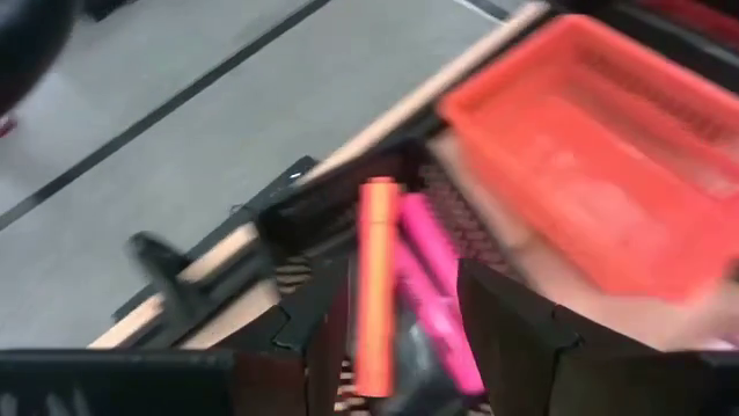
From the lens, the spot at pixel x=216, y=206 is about 133.1 centimetres away.
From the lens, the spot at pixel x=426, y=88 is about 29.1 centimetres away.
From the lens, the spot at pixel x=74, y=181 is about 152.6 centimetres away.
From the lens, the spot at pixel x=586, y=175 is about 24.2 centimetres away.
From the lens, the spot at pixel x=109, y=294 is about 125.0 centimetres away.
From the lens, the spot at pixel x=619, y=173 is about 23.8 centimetres away.
